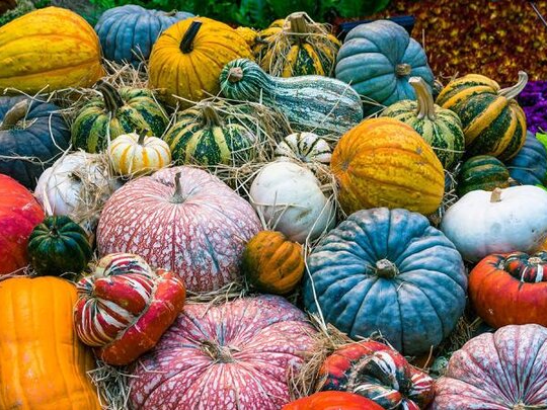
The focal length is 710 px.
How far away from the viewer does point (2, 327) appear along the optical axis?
124 inches

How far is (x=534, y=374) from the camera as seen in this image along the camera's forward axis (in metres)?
2.93

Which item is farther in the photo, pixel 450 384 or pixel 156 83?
pixel 156 83

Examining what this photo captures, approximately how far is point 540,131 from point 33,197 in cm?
392

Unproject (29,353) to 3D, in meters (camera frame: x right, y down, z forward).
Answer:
(-1.05, 0.64, 3.10)

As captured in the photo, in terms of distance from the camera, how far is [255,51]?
5.18 metres

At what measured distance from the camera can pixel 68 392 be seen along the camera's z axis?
3.05 m

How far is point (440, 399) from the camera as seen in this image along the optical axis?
117 inches

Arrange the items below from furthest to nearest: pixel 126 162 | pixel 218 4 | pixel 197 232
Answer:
1. pixel 218 4
2. pixel 126 162
3. pixel 197 232

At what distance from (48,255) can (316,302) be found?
132 cm

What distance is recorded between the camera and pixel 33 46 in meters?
4.78

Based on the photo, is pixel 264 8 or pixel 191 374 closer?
pixel 191 374

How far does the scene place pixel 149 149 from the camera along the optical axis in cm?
416

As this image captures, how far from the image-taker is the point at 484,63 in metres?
7.63

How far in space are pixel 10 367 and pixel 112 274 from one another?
1.90ft

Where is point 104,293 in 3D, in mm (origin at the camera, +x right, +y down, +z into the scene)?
(-706, 370, 3004)

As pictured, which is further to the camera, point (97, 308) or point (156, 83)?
point (156, 83)

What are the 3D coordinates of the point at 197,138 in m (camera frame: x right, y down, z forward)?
(-0.46, -0.40, 4.27)

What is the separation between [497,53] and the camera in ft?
25.2

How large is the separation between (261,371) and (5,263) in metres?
1.46

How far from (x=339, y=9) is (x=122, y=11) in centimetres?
394

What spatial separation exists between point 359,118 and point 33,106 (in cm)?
213

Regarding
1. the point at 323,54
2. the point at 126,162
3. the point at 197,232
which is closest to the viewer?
the point at 197,232
